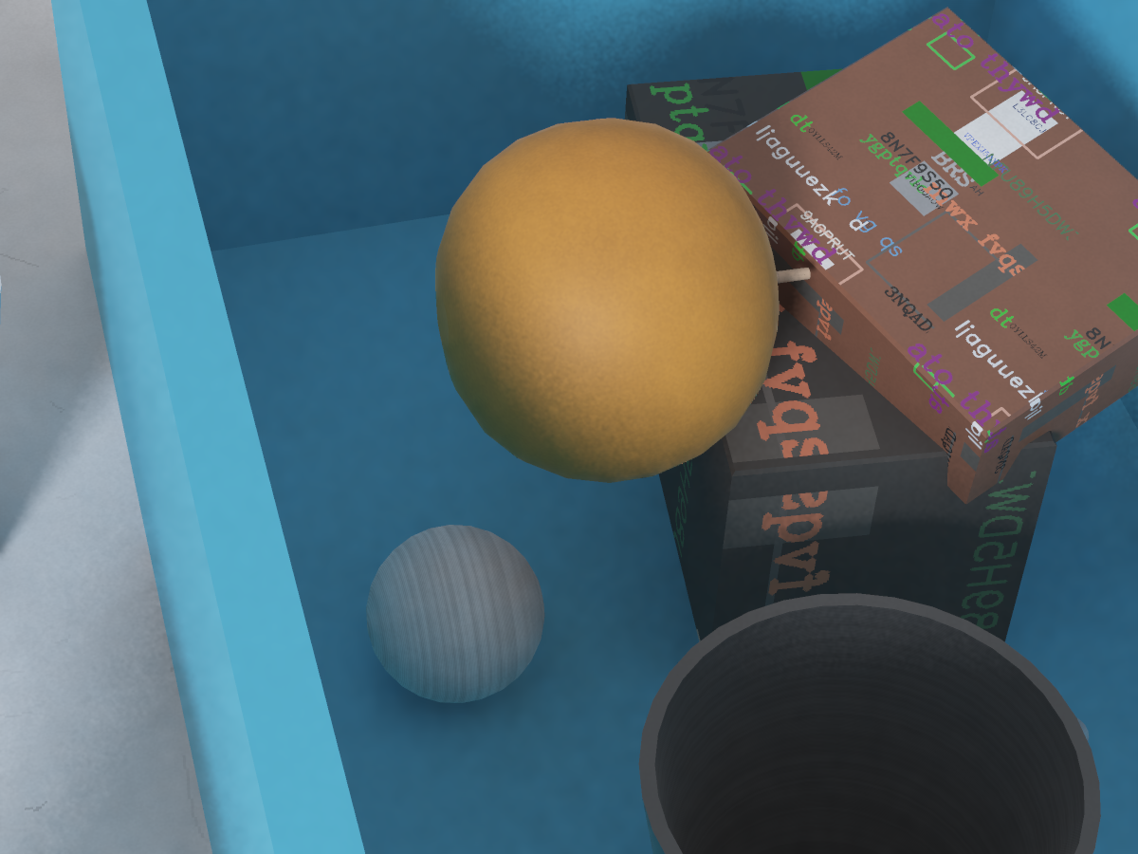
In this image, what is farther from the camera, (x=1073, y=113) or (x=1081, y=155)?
(x=1073, y=113)

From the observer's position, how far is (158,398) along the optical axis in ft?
1.46

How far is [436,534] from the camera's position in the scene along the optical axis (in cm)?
56.1

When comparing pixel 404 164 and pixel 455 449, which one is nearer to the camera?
pixel 455 449

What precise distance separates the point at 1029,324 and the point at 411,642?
149 mm

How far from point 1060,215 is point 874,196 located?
0.132ft

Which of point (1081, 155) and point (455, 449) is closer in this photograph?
point (1081, 155)

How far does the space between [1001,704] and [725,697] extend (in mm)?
54

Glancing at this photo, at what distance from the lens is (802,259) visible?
21.45 inches

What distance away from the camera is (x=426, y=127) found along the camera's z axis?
2.174ft

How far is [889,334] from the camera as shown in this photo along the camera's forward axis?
532 mm

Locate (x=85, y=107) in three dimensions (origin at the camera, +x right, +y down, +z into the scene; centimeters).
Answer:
(-10.1, -6.7, 53.1)

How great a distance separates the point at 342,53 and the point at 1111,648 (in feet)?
0.78

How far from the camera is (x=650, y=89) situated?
61.4cm

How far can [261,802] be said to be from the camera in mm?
360

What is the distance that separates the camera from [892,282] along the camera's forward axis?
1.769ft

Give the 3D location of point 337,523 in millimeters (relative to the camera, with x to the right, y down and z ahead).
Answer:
(-56, 23, 612)

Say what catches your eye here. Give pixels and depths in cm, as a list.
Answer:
- ball (455,614): 54.9 cm
